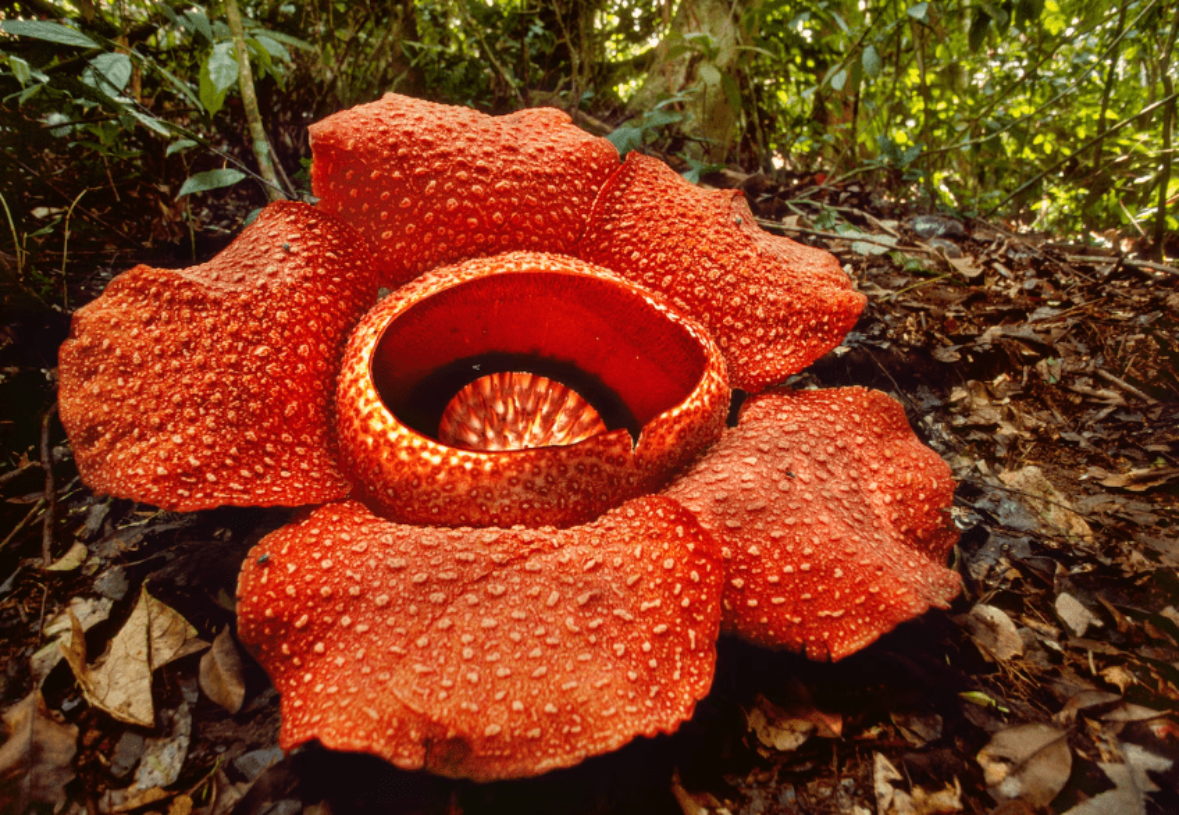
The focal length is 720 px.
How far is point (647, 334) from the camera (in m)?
0.57
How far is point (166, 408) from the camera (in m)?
0.49
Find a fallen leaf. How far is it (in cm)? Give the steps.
Position in the image: (132, 659)
Edge pixels: (89, 701), (178, 614)
Apparent span = sqrt((178 - 89)^2 + (701 - 614)^2) = 124 px
Real span: about 9.0 cm
Depth = focal length * real span / apparent span = 720 * 9.0 / 124 = 52.3 cm
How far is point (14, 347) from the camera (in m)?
0.68
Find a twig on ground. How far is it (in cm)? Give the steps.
Position in the image: (47, 488)
Edge pixels: (47, 565), (50, 405)
Apparent span = sqrt((50 - 47)^2 + (565 - 405)^2) = 160 px
Real span: about 13.0 cm
Depth = focal length * real span / apparent span = 720 * 13.0 / 160 = 58.5 cm
